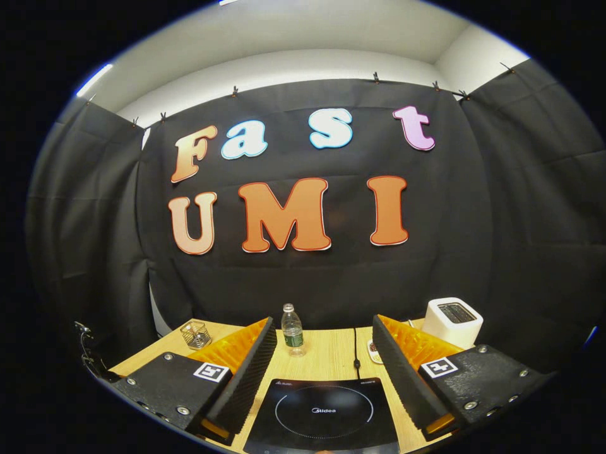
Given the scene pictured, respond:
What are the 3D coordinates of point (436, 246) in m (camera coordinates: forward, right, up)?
(0.734, 0.574, -0.092)

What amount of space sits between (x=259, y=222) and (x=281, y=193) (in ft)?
0.529

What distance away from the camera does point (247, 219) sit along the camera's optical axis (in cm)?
85.2

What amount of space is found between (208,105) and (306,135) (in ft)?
2.522

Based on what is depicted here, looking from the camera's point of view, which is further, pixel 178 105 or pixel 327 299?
pixel 178 105

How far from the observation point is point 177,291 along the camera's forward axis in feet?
3.108

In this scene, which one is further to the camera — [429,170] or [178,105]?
[178,105]

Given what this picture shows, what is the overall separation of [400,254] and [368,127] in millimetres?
675

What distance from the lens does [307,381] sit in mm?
421

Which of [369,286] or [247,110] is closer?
[369,286]

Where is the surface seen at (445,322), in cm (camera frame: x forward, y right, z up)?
(37.6, 37.1, -28.7)

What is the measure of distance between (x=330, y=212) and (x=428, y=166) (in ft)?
1.709

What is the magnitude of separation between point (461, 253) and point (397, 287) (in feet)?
1.180

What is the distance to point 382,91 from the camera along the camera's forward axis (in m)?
0.811

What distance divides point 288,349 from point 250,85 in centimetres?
160.7

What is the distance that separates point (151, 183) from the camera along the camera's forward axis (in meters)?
0.933

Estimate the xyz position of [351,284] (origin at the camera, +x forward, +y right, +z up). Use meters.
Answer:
(0.795, 0.201, -0.273)

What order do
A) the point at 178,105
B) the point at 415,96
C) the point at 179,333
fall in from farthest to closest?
the point at 178,105 > the point at 415,96 > the point at 179,333

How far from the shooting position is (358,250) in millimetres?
795

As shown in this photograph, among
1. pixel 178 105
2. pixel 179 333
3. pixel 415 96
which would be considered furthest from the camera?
pixel 178 105

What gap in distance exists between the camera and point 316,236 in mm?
813

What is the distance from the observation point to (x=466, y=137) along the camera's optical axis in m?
0.707

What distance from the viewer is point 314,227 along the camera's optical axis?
814mm
